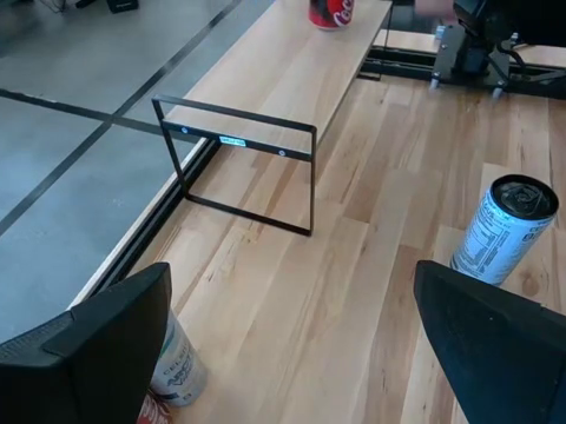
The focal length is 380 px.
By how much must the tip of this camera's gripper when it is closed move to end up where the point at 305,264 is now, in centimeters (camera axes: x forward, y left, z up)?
(38.6, -2.5, -4.8)

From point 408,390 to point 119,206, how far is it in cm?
158.1

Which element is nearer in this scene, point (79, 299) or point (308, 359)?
point (308, 359)

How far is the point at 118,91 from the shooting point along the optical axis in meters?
2.320

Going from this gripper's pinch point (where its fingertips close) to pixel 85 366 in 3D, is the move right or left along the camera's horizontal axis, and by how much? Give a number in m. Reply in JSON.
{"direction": "left", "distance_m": 0.037}

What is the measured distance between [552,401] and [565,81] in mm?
777

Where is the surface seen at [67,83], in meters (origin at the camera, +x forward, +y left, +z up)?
(2.403, 1.408, 0.845)

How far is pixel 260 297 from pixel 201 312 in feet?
0.242

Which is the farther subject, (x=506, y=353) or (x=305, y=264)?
(x=305, y=264)

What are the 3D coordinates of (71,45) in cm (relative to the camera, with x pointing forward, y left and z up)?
(273.5, 157.6, 124.3)

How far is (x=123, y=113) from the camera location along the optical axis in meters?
2.162

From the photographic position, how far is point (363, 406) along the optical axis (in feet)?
1.265

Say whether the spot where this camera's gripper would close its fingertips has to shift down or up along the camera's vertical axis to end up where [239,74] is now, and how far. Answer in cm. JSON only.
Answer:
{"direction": "up", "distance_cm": 20.7}

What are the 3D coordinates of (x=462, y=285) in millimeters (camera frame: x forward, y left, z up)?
(89, -41, -17)

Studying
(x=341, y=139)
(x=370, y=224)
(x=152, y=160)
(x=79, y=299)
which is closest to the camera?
(x=79, y=299)

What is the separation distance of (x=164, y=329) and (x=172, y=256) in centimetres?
42.7

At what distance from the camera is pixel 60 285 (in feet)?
4.718

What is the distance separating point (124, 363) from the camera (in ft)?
0.251

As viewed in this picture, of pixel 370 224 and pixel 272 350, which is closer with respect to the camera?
pixel 272 350

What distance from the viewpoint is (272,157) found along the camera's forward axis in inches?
24.70

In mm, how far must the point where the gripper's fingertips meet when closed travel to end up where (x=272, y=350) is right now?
343

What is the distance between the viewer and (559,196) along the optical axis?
55.2cm

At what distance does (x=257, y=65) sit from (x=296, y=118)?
0.132m

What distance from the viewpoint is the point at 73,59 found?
2.594m

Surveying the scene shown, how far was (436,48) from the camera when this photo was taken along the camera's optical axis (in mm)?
805

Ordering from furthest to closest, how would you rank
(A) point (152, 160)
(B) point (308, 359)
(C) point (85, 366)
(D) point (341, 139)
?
(A) point (152, 160), (D) point (341, 139), (B) point (308, 359), (C) point (85, 366)

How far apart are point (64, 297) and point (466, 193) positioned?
4.692 feet
